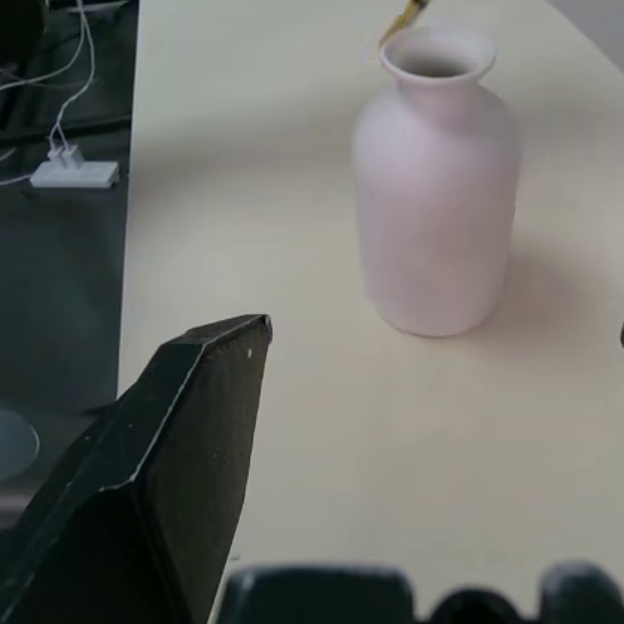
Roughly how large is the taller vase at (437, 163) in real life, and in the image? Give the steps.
Real size ≈ 14.5 cm
Endpoints: (437, 27), (437, 335)
Size in the image = 335 - 27 = 308 px
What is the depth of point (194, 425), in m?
0.07
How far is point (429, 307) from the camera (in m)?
0.29
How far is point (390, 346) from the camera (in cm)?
30.7
